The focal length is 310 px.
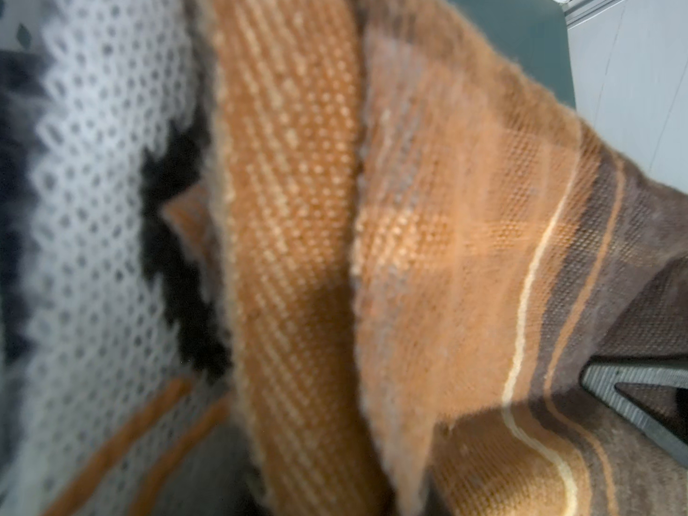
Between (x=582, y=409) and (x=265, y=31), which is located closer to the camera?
(x=265, y=31)

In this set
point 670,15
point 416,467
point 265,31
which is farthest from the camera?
point 670,15

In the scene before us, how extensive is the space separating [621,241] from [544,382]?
0.239 feet

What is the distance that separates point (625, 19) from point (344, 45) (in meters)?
0.709

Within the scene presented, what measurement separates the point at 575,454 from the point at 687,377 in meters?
0.061

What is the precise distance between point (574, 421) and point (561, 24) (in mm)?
620

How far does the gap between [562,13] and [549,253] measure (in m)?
0.612

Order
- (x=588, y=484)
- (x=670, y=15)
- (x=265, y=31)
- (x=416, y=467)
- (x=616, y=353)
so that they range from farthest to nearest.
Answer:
(x=670, y=15) → (x=616, y=353) → (x=588, y=484) → (x=416, y=467) → (x=265, y=31)

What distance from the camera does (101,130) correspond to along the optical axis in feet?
0.188

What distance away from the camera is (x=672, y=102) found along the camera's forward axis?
466 millimetres

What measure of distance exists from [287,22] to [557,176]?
3.85 inches

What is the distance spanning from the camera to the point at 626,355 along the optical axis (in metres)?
0.155

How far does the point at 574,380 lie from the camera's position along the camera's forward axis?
16.8cm

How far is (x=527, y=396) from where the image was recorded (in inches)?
6.14

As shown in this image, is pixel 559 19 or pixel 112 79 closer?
pixel 112 79

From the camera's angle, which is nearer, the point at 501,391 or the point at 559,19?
the point at 501,391

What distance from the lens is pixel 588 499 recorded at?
0.136 meters

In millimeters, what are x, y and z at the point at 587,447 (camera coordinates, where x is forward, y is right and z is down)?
(146, 114, 83)

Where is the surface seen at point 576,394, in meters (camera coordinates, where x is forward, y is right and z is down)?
(0.167, 0.124, 0.068)

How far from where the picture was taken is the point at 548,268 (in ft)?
0.448

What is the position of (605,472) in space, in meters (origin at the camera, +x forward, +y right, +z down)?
(0.144, 0.120, 0.092)

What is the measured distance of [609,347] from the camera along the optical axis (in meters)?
0.162

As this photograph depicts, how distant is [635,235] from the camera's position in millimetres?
142
